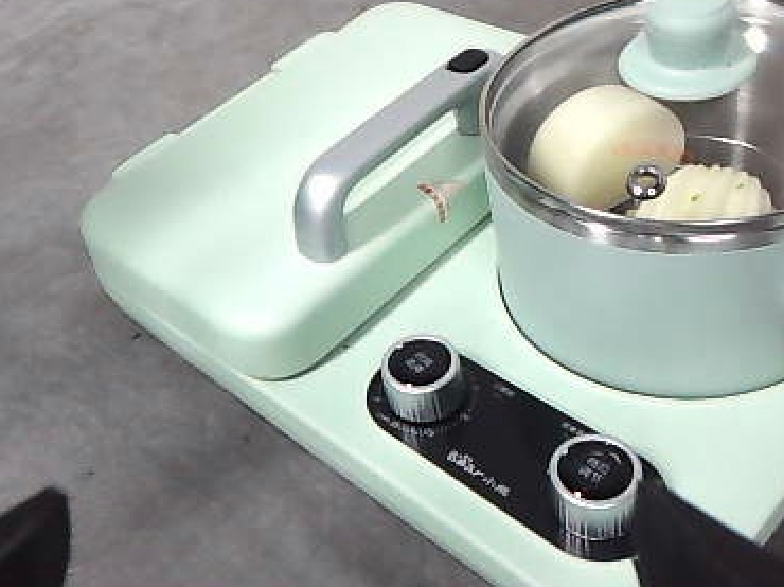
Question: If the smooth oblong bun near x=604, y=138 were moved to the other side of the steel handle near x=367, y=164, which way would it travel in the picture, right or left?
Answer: Left

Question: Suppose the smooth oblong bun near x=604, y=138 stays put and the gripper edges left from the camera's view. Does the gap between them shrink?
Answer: No

